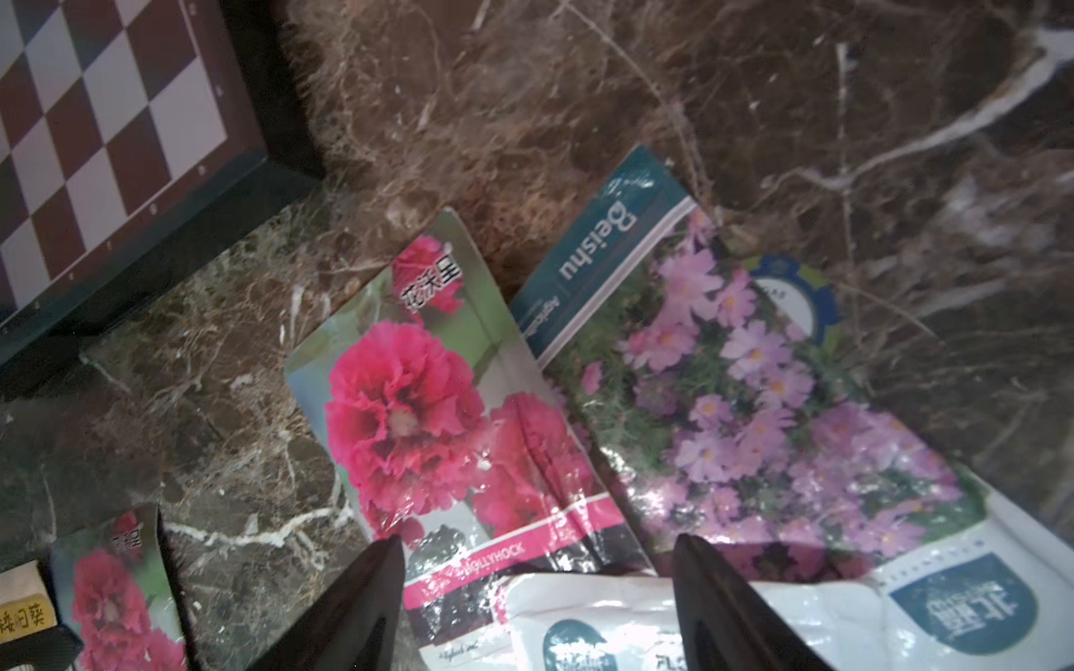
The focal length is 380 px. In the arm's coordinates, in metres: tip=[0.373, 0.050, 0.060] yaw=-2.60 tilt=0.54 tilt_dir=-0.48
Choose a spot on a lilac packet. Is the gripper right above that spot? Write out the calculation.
Lilac packet: pixel (639, 622)
Where the gripper would land: (566, 499)
Error right in the image ~ 0.025 m
Error up in the image ~ -0.036 m
Image right, in the arm's axes = (cos(yaw), sin(yaw)) = (cos(-2.60), sin(-2.60)) = (-0.857, -0.516)
Image up, in the arm's axes = (-sin(yaw), cos(yaw)) = (0.516, -0.857)
Move = error right * image right + error up * image up = 0.025 * (-0.857, -0.516) + (-0.036) * (0.516, -0.857) = (-0.040, 0.018) m
Goal = tip + move = (0.373, 0.050) + (-0.040, 0.018) = (0.333, 0.068) m
Length of the move = sqrt((-0.040)**2 + 0.018**2) = 0.044 m
Lined up (within 0.02 m)? 0.044 >= 0.02, so no
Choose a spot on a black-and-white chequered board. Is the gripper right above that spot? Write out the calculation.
Black-and-white chequered board: pixel (104, 116)
Where the gripper would land: (566, 499)
Error right in the image ~ -0.194 m
Error up in the image ~ 0.140 m
Image right, in the arm's axes = (cos(yaw), sin(yaw)) = (cos(-2.60), sin(-2.60)) = (-0.857, -0.516)
Image up, in the arm's axes = (-sin(yaw), cos(yaw)) = (0.516, -0.857)
Move = error right * image right + error up * image up = -0.194 * (-0.857, -0.516) + 0.140 * (0.516, -0.857) = (0.238, -0.020) m
Goal = tip + move = (0.373, 0.050) + (0.238, -0.020) = (0.611, 0.030) m
Length of the move = sqrt(0.238**2 + (-0.020)**2) = 0.239 m
Lined up (within 0.02 m)? 0.239 >= 0.02, so no
